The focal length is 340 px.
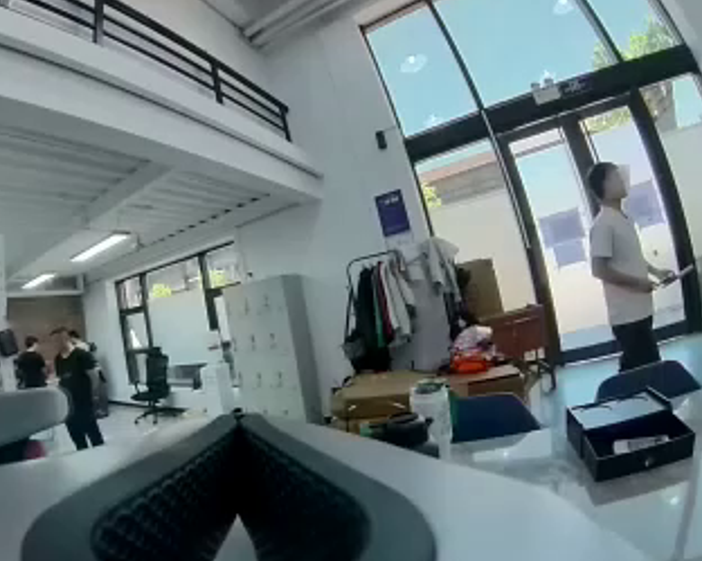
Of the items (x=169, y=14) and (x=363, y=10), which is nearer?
(x=169, y=14)

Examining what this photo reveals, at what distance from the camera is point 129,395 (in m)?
4.849

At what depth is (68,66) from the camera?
111.0 cm

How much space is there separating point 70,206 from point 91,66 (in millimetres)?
1971

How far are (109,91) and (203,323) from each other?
384.4cm

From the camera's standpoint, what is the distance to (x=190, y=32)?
2.572m

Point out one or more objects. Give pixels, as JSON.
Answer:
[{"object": "black box", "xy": [631, 438]}]

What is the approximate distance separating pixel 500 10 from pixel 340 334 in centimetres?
402.6

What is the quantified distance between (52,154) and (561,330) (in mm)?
4628

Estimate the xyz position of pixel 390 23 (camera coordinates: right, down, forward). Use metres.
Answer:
(0.648, -3.073, 3.645)

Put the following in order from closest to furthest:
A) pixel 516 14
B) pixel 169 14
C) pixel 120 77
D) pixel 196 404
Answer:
pixel 120 77 < pixel 169 14 < pixel 516 14 < pixel 196 404

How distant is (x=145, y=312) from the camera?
506.9cm

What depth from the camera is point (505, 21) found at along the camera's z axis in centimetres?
321.9

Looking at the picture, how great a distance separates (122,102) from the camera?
1.446 m

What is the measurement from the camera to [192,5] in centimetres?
268.2

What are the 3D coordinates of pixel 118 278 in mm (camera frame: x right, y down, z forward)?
(-3995, 17, 5022)

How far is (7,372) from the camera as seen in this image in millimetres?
823

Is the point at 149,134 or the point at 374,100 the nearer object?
the point at 149,134
